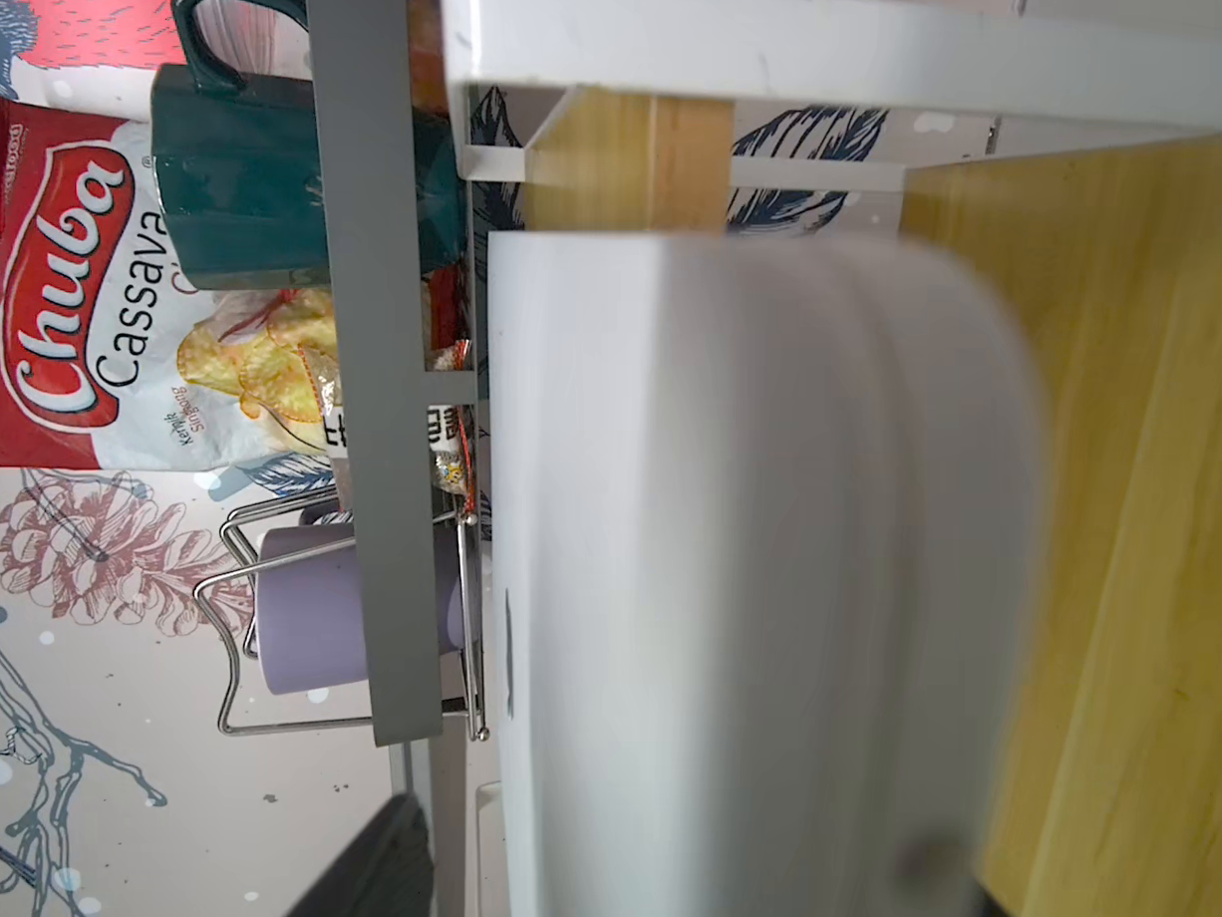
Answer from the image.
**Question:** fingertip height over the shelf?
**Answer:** 6.9 inches

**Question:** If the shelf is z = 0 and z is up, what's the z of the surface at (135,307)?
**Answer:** 13.6 inches

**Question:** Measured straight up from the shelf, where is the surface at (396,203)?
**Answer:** 8.5 inches

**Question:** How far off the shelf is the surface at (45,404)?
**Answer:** 15.4 inches

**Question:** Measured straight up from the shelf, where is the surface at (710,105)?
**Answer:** 6.5 inches

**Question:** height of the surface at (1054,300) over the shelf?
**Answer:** 0.0 inches

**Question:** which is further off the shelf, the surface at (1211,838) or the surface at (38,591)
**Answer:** the surface at (38,591)

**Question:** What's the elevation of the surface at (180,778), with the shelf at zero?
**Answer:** 16.4 inches

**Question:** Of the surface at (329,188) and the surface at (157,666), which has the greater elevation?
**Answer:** the surface at (157,666)

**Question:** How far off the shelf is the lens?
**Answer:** 7.8 inches

